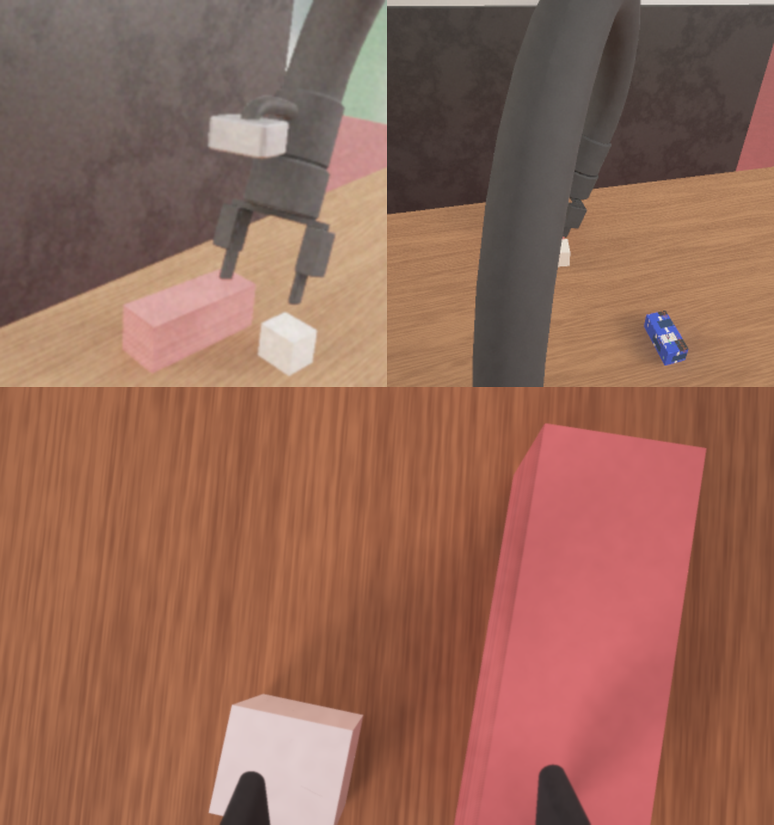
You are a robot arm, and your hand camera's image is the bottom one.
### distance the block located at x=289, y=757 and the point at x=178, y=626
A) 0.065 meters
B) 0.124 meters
A

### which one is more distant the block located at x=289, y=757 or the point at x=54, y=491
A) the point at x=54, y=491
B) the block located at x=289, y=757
A

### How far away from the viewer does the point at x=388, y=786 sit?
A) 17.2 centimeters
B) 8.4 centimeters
A

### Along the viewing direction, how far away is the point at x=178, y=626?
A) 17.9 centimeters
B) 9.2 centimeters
A

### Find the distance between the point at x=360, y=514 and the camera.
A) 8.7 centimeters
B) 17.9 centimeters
B

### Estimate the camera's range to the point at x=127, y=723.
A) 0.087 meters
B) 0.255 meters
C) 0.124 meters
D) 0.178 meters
D

